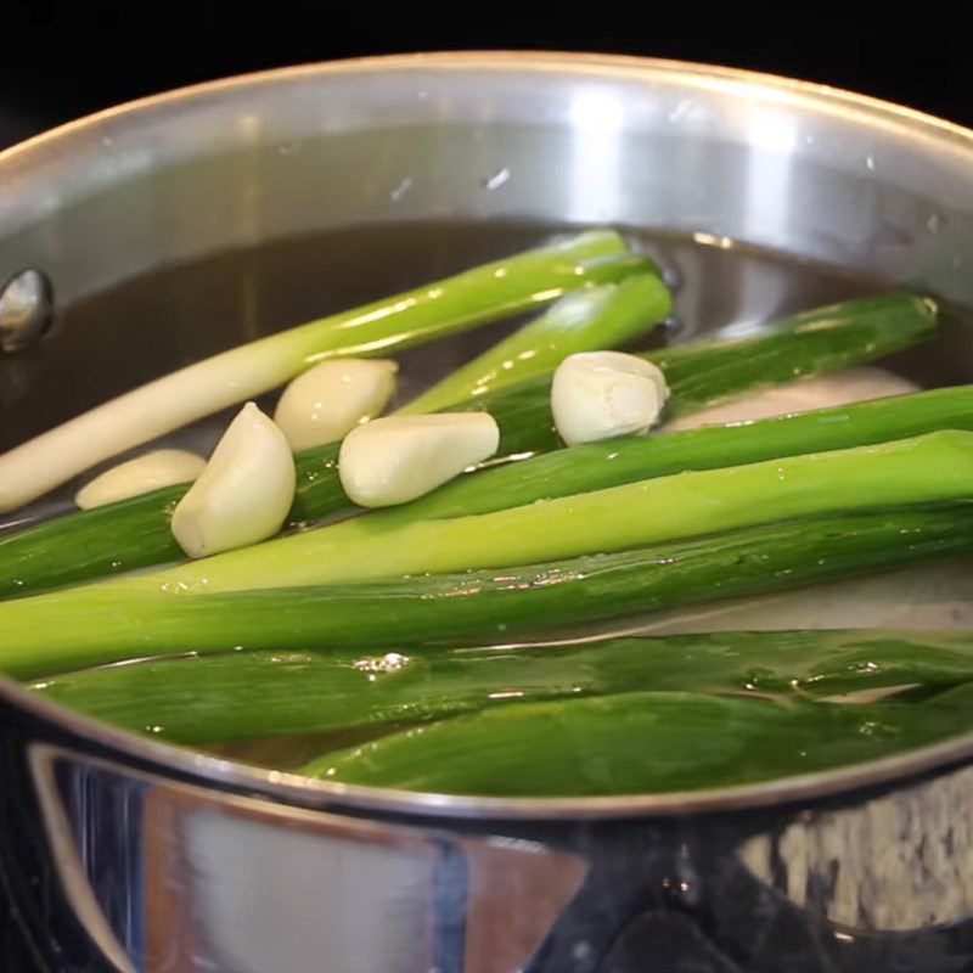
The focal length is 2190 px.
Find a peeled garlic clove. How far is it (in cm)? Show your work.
Location: (412, 455)
Endpoints: (339, 476), (498, 428)
Span in the image = √((498 - 339)² + (476 - 428)²) = 166 px
True span ≈ 3.1 cm
Depth = focal length · true span / span in the image = 2190 · 3.1 / 166 = 40.9 cm
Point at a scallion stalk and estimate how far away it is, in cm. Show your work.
Location: (554, 339)
Endpoints: (398, 410), (665, 286)
Span in the image = √((665 - 398)² + (410 - 286)²) = 294 px
True span ≈ 6.4 cm
Depth = focal length · true span / span in the image = 2190 · 6.4 / 294 = 47.7 cm
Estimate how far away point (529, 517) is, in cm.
40.3
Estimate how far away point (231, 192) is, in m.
0.51
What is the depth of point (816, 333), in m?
0.47
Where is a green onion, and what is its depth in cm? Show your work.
Location: (741, 361)
Endpoints: (500, 427), (934, 310)
Span in the image = √((934 - 500)² + (427 - 310)²) = 449 px
True span ≈ 9.5 cm
Depth = focal length · true span / span in the image = 2190 · 9.5 / 449 = 46.3 cm
